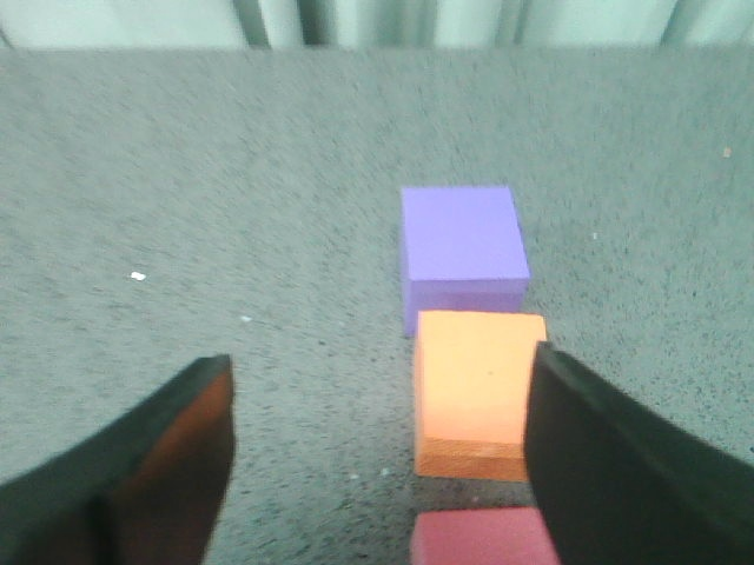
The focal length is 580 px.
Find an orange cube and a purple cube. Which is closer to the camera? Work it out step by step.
Orange cube: pixel (473, 356), depth ≈ 26.4 cm
Purple cube: pixel (462, 246), depth ≈ 29.8 cm
Comparison: 26.4 < 29.8
Answer: orange cube
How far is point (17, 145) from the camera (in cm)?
42.5
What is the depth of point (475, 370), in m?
0.260
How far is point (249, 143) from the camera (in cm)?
42.7
